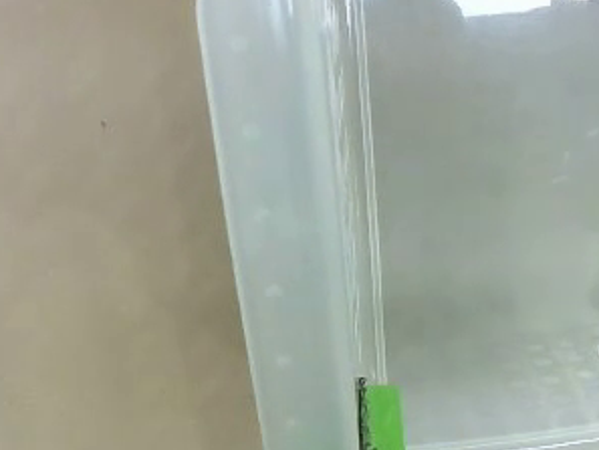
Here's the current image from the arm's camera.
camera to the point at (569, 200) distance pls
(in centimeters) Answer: 18.0cm.
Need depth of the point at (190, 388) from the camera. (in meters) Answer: 0.192m.
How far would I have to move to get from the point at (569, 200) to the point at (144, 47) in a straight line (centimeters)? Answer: 11.2cm.
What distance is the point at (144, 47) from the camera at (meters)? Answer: 0.162m.
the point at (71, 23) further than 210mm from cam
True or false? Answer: False.
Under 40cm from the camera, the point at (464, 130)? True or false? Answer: True.
